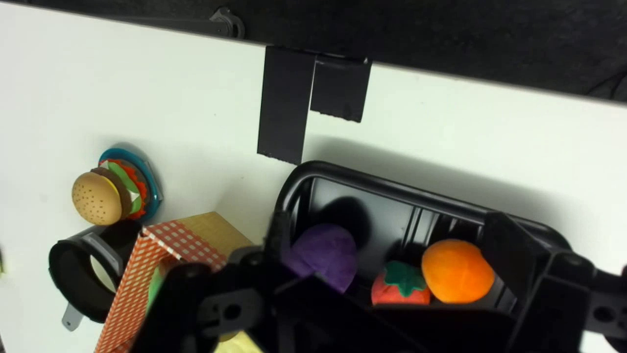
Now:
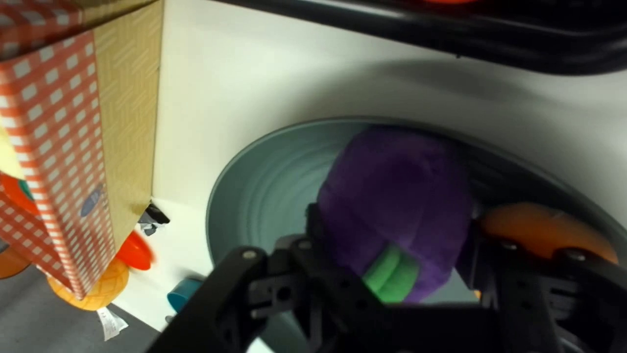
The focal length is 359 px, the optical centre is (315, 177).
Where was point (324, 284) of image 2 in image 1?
on the gripper
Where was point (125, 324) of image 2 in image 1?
out of view
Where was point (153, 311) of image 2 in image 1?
out of view
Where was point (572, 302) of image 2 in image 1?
on the gripper
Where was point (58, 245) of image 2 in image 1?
out of view
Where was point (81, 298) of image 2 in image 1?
out of view
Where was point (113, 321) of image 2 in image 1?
out of view
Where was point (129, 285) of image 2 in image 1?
out of view
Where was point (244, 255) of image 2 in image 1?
on the gripper
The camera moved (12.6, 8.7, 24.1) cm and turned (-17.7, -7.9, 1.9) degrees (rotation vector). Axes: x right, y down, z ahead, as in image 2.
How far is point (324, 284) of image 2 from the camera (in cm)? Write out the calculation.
In image 1: it moves with the camera, so can't triangulate
Depth by eye ≈ 9.5 cm
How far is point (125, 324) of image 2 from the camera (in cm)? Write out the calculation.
In image 1: out of view, so can't triangulate
Depth by eye ≈ 52.5 cm
